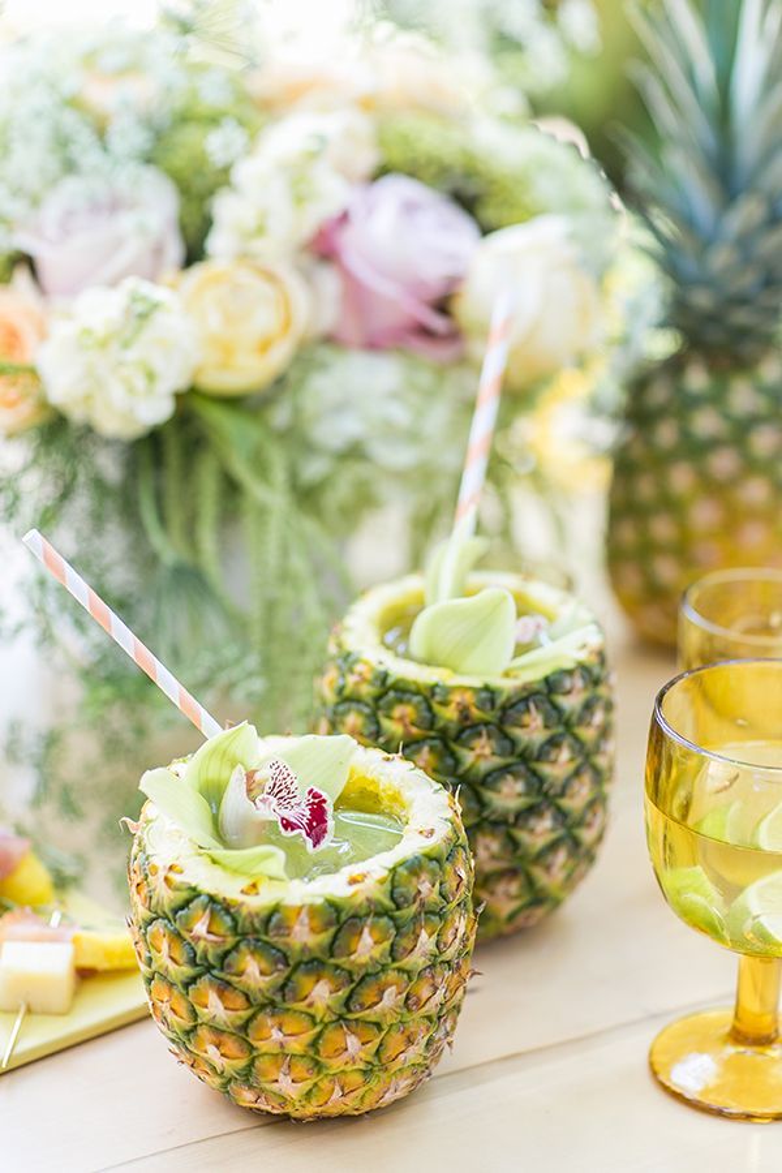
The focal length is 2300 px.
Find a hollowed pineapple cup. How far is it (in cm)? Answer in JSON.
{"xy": [312, 957], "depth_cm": 75.9}
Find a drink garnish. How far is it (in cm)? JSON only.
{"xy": [254, 795], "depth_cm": 77.9}
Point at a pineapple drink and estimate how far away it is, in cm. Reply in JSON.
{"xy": [490, 729], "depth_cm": 85.4}
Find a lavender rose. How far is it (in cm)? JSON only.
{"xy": [399, 266], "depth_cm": 109.3}
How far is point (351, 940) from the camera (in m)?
0.76
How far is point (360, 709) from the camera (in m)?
0.87
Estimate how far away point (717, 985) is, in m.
0.90
